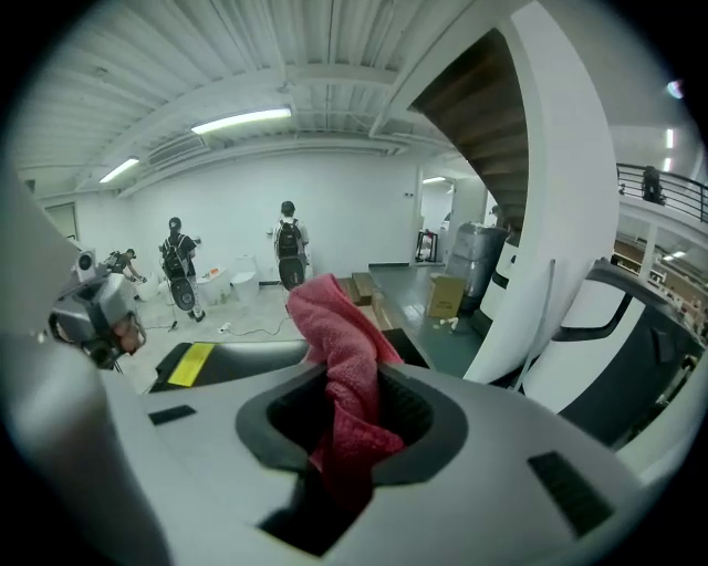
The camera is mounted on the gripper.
Question: Does the spot at 393,324 fall at a range of less than 10 ft from the camera?
a) No b) Yes
Answer: b

Question: Need depth of the spot at 230,231 from the camera.
a) 6 ft b) 9 ft
Answer: b

Question: need distance the spot at 422,195 to the red cloth at 331,322
a) 13 ft b) 18 ft c) 9 ft
Answer: a

Question: Find the depth of the spot at 477,318.
a) 10 ft b) 5 ft
Answer: b

Question: How far does the spot at 422,195 lie from the point of view of this shot?
a) 10 ft b) 6 ft c) 3 ft
Answer: a

